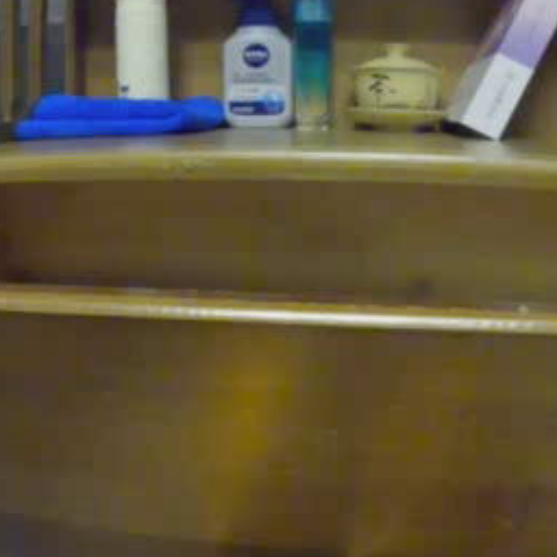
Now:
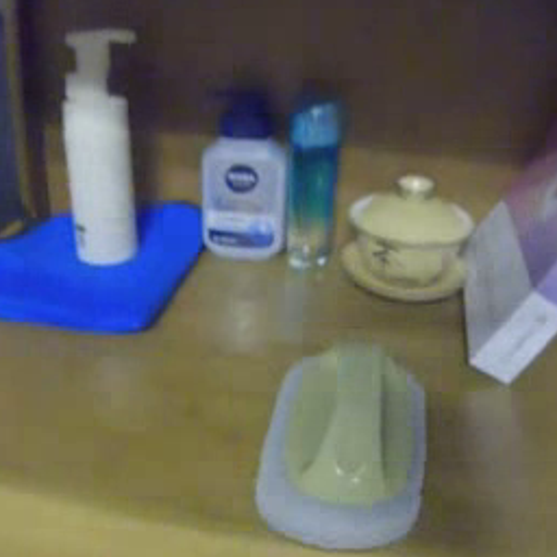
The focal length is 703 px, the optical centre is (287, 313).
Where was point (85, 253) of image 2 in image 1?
[129, 95]
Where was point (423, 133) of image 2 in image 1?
[396, 22]
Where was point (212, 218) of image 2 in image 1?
[232, 92]
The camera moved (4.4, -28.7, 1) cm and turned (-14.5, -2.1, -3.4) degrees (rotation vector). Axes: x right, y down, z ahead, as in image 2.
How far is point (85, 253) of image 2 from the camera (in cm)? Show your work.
In image 1: (129, 95)
Lens distortion: too large to triangulate
Depth by eye ≈ 47.8 cm
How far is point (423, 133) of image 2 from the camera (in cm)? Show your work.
In image 1: (396, 22)
Lens distortion: too large to triangulate
Depth by eye ≈ 47.7 cm
